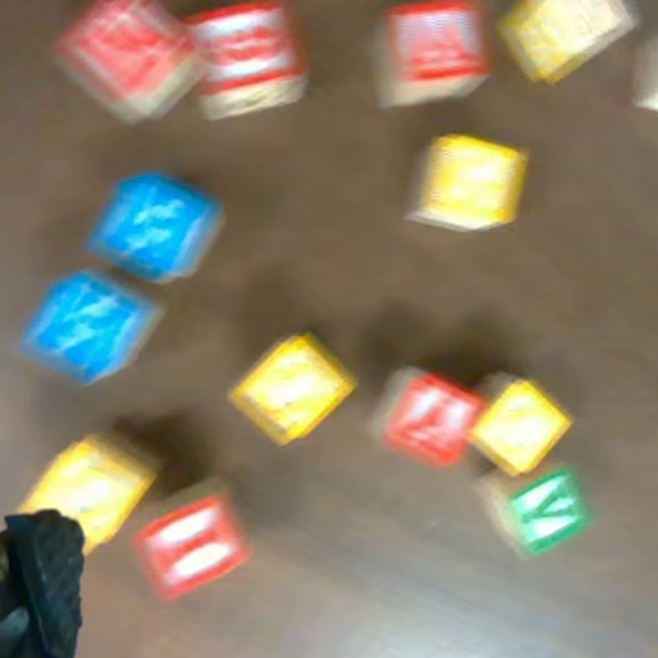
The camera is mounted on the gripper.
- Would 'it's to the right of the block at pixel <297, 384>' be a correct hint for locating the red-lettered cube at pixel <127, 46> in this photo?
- No.
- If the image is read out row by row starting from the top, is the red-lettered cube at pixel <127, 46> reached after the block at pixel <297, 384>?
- No.
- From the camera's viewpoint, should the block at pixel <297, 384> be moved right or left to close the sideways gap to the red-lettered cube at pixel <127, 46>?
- Left.
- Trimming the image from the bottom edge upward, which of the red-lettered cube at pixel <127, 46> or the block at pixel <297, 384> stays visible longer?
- The red-lettered cube.
